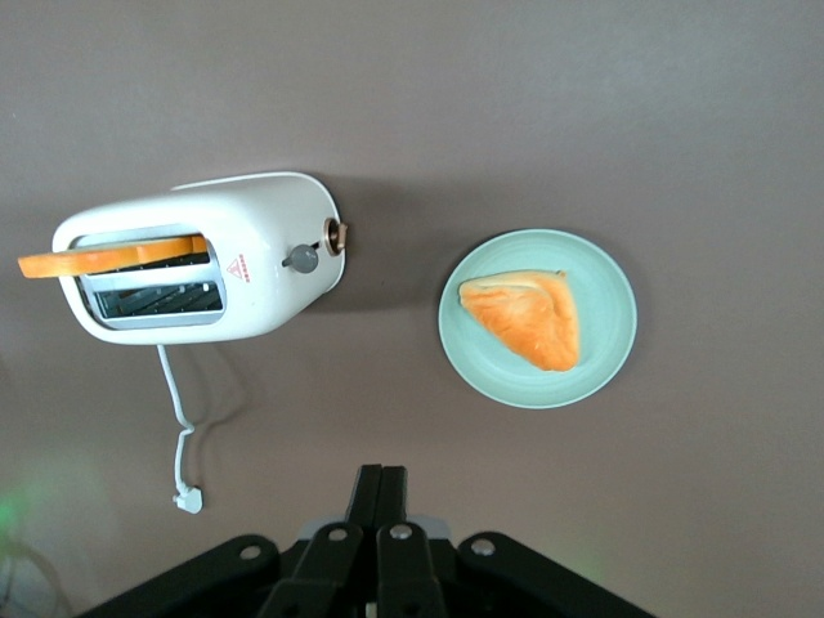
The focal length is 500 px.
If this photo were printed on thin paper and viewed from the front, which side would the toaster be on, right or left?
Left.
If the toaster were slid straight up to the top edge of the photo, would it still be in the left half?
Yes.
